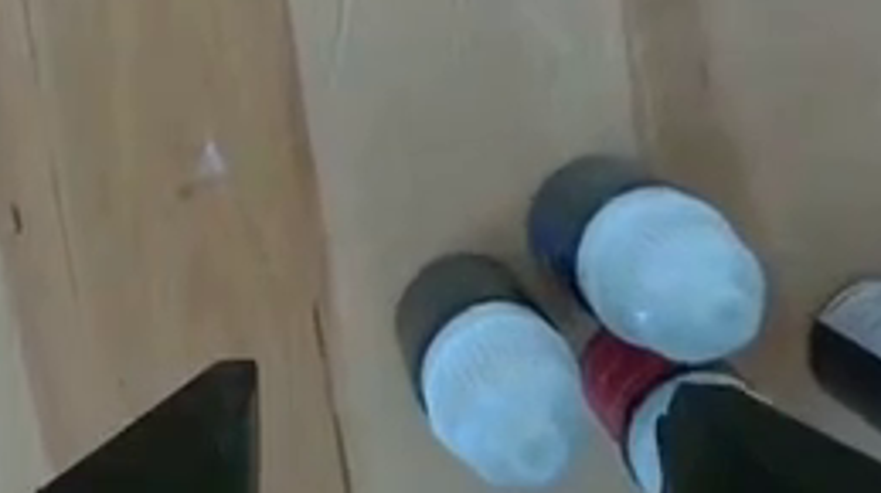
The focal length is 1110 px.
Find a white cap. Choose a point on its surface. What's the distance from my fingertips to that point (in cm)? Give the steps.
Where the fingertips would meet: at (475, 417), depth ≈ 11.0 cm
White cap: at (671, 277), depth ≈ 11.3 cm
Forward = object depth - fingertip depth = 11.3 - 11.0 = 0.3 cm
Right of the fingertips ≈ 2.0 cm
Down from the fingertips ≈ -1.4 cm
Straight-line distance = √(forward² + right² + down²) = √(0.3² + 2.0² + (-1.4)²) = 2.5 cm
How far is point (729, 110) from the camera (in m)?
0.149
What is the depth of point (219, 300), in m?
0.149
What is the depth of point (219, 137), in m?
0.144
